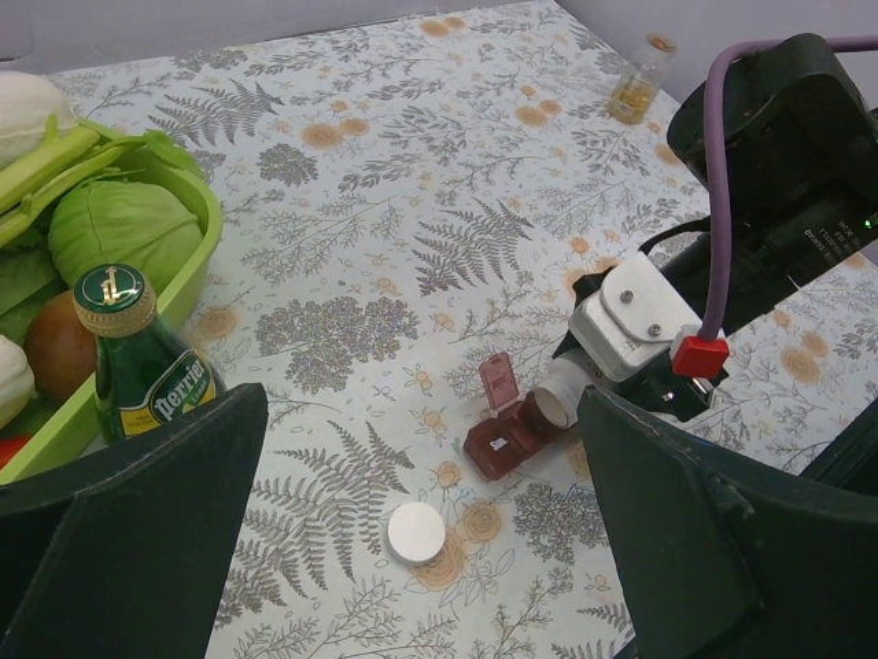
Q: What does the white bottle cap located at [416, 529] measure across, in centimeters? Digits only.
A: 3.8
